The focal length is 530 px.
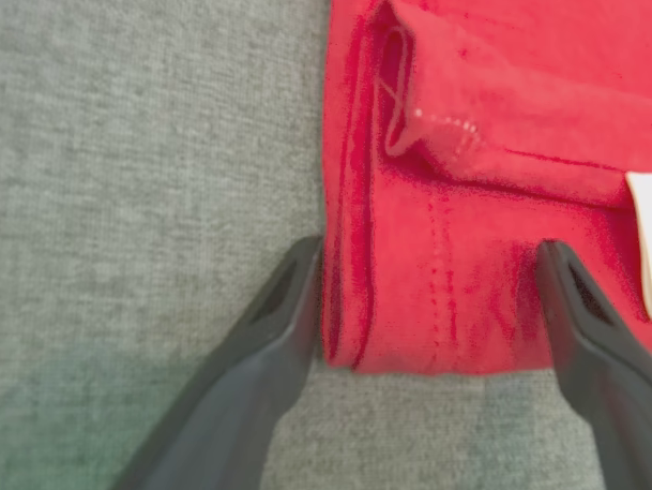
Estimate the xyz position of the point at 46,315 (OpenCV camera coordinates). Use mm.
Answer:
(-40, 10, 84)

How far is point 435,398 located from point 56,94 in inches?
3.25

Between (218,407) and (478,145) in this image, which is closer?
(218,407)

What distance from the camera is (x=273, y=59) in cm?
9.9

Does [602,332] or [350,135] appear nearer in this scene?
[602,332]

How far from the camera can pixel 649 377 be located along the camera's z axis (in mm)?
67

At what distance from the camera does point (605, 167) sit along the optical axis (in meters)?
0.104

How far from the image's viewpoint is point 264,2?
101mm

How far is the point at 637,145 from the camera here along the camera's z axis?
4.19 inches

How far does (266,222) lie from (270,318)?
0.75 inches

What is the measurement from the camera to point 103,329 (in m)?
0.085

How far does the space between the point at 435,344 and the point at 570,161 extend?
0.048 metres

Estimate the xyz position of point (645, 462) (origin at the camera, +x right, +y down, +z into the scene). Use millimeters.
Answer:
(40, 28, 60)

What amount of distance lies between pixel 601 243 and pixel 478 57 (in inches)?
1.97

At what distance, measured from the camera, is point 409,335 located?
0.093m

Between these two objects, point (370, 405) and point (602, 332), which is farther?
point (370, 405)

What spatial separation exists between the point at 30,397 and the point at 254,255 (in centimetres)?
3.7

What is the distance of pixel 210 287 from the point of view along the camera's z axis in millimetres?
90

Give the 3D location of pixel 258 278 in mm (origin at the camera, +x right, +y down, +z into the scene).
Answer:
(-11, 6, 92)

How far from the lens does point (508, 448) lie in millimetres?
101

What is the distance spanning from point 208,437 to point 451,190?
6.1cm
